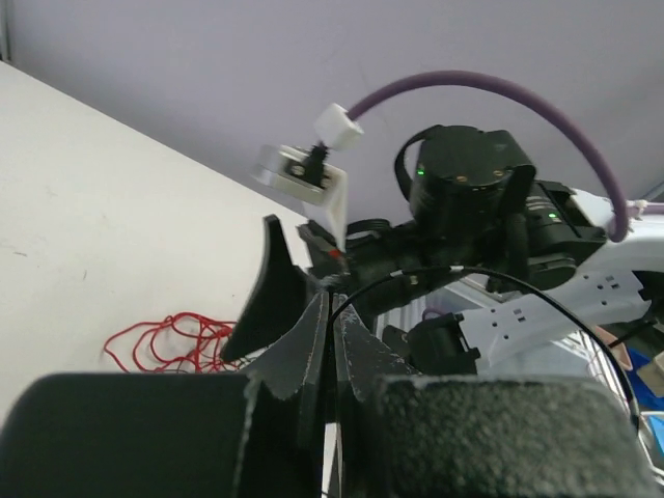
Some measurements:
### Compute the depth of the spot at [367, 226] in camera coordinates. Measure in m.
0.287 m

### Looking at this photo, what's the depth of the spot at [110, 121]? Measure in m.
0.647 m

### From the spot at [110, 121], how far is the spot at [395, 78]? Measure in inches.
17.9 in

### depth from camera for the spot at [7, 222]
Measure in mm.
464 mm

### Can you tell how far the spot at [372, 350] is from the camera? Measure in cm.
9.1 cm

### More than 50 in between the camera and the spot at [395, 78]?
No

